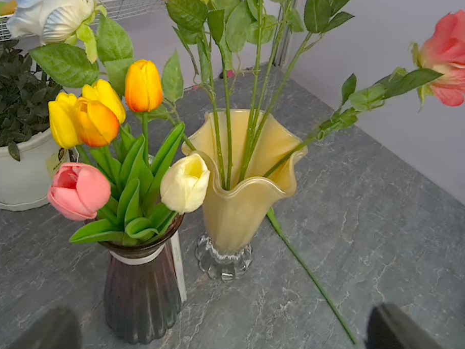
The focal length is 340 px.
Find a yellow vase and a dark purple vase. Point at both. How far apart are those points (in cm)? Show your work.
Yellow vase: pixel (235, 210), depth ~ 40.5 cm
Dark purple vase: pixel (143, 303), depth ~ 39.1 cm
Gap across the image ~ 14.3 cm
Depth gap = 40.5 - 39.1 = 1.4 cm
Total distance = sqrt(gap across the image**2 + depth gap**2) = sqrt(14.3**2 + 1.4**2) = 14.4 cm
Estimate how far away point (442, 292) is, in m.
0.55
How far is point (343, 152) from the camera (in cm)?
76.6
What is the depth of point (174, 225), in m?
0.33
